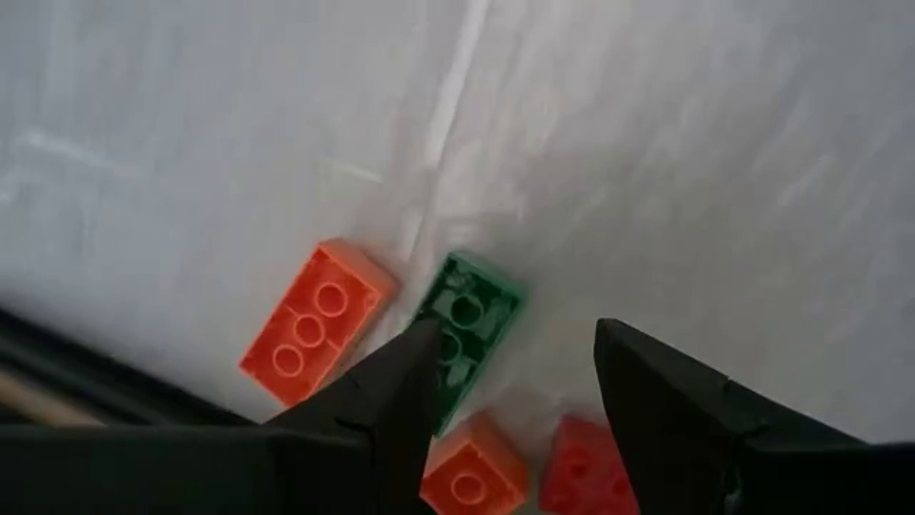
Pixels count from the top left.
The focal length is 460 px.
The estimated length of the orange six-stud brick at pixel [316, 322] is 0.069 m.
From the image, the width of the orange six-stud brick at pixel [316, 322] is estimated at 0.033 m.
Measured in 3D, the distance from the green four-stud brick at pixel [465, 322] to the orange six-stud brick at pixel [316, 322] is 0.059 m.
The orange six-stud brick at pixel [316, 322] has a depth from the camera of 0.181 m.
